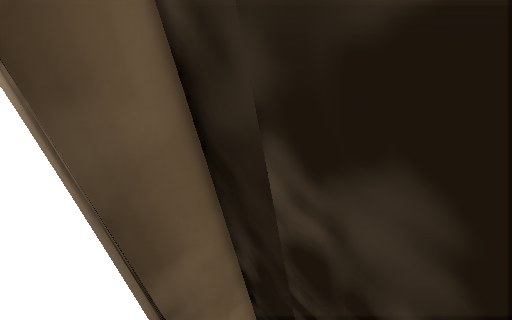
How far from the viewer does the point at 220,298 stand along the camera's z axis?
0.228 meters

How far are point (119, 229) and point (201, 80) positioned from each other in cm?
7.5

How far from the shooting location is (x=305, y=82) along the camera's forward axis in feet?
0.273

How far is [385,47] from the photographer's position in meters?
0.061

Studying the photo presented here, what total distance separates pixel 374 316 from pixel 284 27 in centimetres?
8.8

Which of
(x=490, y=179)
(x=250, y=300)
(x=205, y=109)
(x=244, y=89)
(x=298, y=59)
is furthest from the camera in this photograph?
(x=250, y=300)

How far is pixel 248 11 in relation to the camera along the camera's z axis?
0.087 m

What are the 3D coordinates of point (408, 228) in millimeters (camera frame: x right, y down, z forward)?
(32, 15, 80)

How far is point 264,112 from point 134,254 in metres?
0.104

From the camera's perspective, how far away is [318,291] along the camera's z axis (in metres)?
0.141

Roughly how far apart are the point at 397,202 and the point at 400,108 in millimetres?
23

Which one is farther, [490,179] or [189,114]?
[189,114]

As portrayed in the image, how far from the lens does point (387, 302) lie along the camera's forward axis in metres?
0.103

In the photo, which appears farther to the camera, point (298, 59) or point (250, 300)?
point (250, 300)

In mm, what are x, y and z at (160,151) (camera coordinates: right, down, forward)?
(-39, -3, 155)

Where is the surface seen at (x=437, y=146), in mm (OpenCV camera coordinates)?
(30, -2, 63)

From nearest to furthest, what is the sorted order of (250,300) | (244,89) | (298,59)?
(298,59) < (244,89) < (250,300)

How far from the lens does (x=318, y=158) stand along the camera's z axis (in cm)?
9.5

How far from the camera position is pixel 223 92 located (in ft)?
0.394

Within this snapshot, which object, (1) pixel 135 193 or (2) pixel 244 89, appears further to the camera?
(1) pixel 135 193

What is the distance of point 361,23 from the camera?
6.3 cm

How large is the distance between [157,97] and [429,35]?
10.9cm

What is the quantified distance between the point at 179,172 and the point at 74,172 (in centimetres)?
4.4
